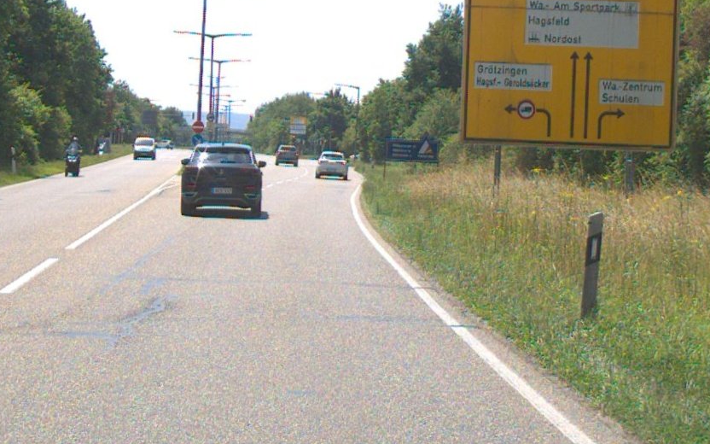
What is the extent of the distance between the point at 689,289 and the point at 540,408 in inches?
278

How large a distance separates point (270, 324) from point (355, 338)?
3.62ft

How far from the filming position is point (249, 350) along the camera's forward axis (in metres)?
10.4

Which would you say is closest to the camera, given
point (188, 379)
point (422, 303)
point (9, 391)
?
point (9, 391)

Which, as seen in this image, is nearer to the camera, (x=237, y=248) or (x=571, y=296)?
(x=571, y=296)

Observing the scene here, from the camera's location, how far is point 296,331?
1158 cm

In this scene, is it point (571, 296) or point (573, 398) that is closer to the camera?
point (573, 398)

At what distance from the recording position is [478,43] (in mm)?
26468

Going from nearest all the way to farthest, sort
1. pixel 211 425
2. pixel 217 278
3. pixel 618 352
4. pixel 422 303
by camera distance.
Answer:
pixel 211 425 < pixel 618 352 < pixel 422 303 < pixel 217 278

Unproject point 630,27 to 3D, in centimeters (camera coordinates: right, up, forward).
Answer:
(524, 353, 2648)

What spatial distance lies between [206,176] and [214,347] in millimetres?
18394

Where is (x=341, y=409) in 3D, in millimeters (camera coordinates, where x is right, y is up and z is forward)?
(-82, -1049, 8172)

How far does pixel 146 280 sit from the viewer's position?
50.6ft

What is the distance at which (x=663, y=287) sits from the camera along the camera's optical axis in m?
15.0

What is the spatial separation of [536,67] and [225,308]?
1466cm

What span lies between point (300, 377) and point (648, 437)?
250cm

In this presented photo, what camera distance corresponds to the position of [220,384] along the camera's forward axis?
8.88m

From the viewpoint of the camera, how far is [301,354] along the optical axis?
10236 mm

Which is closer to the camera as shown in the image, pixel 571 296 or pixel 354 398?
pixel 354 398

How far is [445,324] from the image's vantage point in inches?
489

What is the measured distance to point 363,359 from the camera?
1019cm

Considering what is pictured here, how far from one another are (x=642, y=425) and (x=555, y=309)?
4.12 m

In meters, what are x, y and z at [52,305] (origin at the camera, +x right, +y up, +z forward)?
(-2.83, -0.75, 12.82)
